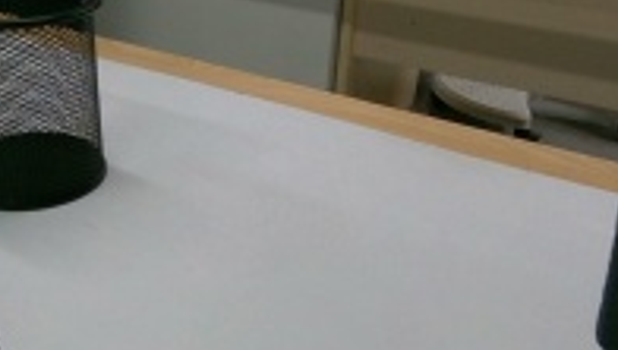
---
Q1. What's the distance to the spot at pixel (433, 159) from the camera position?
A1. 1.4 ft

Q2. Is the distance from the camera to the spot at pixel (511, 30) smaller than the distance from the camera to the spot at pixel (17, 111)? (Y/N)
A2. N

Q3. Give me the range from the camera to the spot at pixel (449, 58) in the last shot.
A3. 4.9 ft

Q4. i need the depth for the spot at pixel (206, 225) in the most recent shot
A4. 1.1 ft

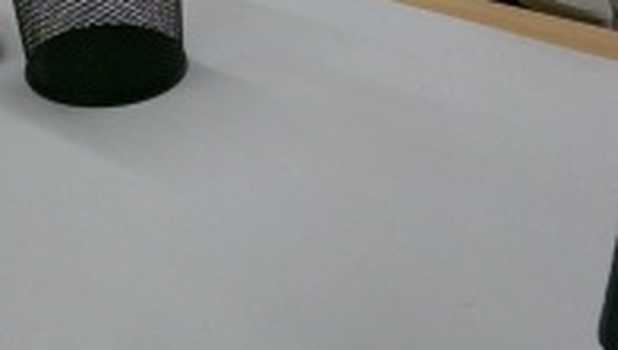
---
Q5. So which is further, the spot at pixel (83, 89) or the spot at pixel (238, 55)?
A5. the spot at pixel (238, 55)

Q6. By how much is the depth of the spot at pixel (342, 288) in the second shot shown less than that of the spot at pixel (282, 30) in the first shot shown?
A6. 4.5 ft

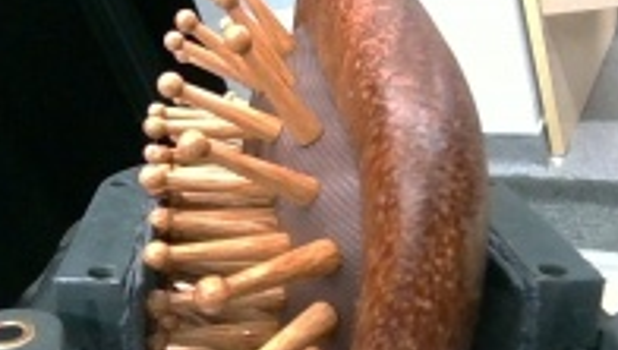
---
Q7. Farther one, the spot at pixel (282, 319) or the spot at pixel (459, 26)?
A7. the spot at pixel (459, 26)

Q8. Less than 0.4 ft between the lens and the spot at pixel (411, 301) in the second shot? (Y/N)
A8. N

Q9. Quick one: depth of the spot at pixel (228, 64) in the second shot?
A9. 1.2 ft

